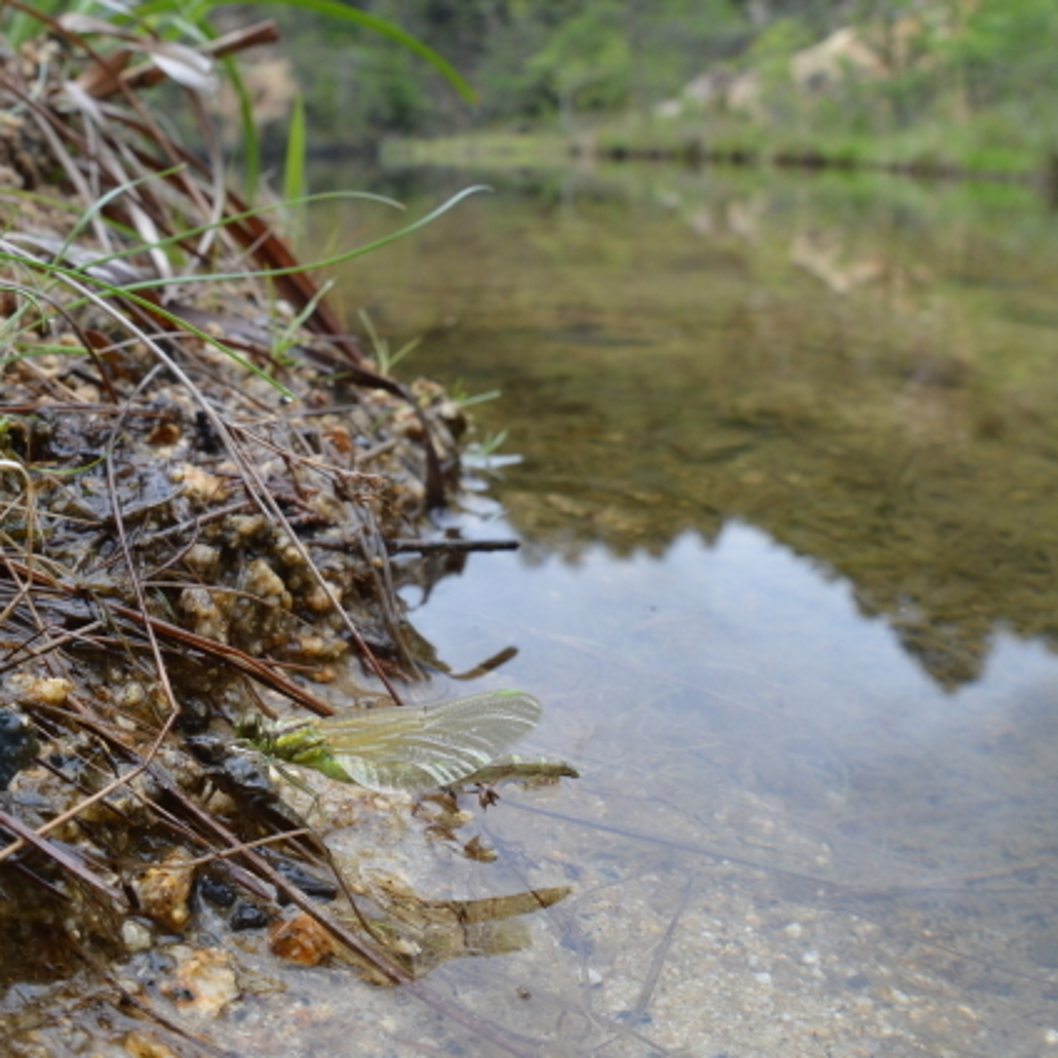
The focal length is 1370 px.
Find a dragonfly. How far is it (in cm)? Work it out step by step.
Pixel: (412, 744)
Opposite edges: (245, 744), (577, 772)
Size in pixels = sqrt((577 - 245)**2 + (772 - 744)**2) = 333 px
Actual size ~ 4.6 cm
Distance from the camera = focal length * actual size / size in pixels = 1370 * 4.6 / 333 = 18.9 cm
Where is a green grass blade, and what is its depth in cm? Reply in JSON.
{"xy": [353, 21], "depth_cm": 31.7}
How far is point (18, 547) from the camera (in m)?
0.20
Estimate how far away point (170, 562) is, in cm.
21.0
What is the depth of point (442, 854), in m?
0.19
